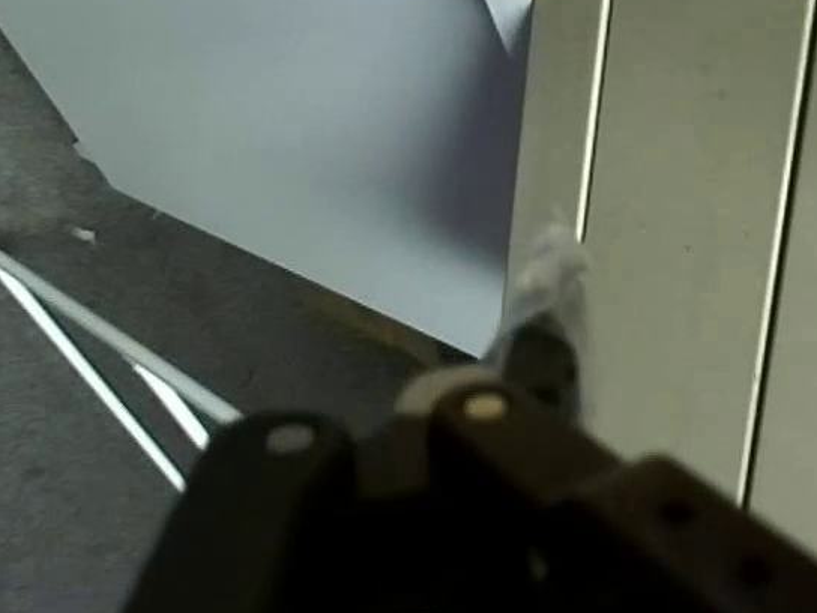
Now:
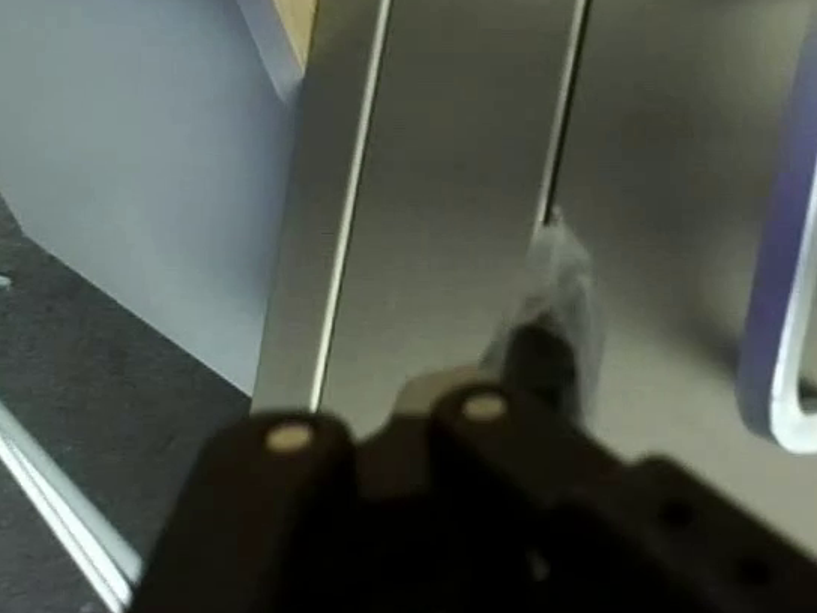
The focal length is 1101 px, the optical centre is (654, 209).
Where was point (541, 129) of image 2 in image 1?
[790, 27]
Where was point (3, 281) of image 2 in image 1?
[88, 235]
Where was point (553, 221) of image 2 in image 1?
[810, 103]
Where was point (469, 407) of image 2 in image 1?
on the gripper
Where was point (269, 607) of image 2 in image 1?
on the gripper
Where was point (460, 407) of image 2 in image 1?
on the gripper
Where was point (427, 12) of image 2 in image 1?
out of view
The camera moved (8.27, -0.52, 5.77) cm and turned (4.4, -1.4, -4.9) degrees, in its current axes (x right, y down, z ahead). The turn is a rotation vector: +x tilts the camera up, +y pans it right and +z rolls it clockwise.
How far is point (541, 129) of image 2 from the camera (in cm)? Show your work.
In image 1: (790, 27)
Lens distortion: small
Corrected for the turn = (790, 27) rotated by (-4.4, 1.4, 4.9) degrees = (827, 126)
Disparity in x = 827 − 541 = 286 px
Pixels from centre = 827 − 654 = 173 px
Depth = (focal length × move right − pixels from centre × move ahead) / disparity = (1101 × 8.27 − 173 × 5.77) / 286 = (9105.27 − 998.21) / 286 = 8107.06 / 286 = 28.3 cm
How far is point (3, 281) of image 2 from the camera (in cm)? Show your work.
In image 1: (88, 235)
Lens distortion: small
Corrected for the turn = (88, 235) rotated by (-4.4, 1.4, 4.9) degrees = (116, 272)
Disparity in x = 116 − 3 = 113 px
Pixels from centre = 116 − 654 = -538 px
Depth = (focal length × move right − pixels from centre × move ahead) / disparity = (1101 × 8.27 − (-538) × 5.77) / 113 = (9105.27 − (-3104.26)) / 113 = 12209.53 / 113 = 108.0 cm
